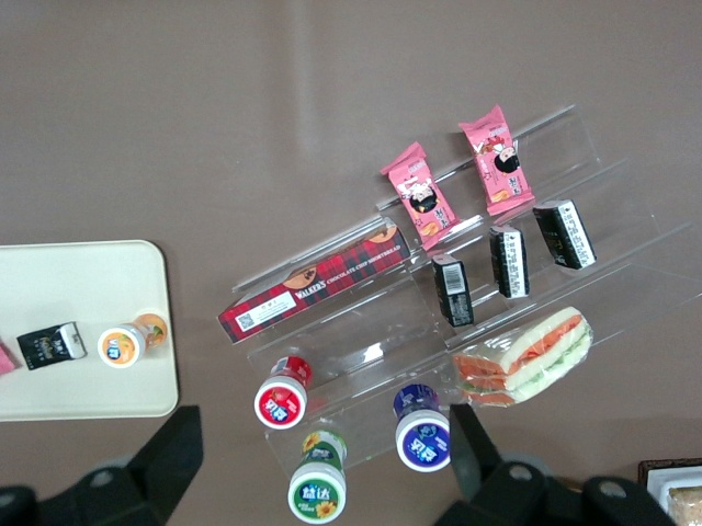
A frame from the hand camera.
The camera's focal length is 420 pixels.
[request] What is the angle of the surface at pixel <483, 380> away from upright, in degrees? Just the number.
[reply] 14
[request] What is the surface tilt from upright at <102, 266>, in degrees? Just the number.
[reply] 90
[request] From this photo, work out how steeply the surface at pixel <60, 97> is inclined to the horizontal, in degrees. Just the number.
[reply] 0
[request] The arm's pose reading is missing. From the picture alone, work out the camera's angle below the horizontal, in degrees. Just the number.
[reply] 82
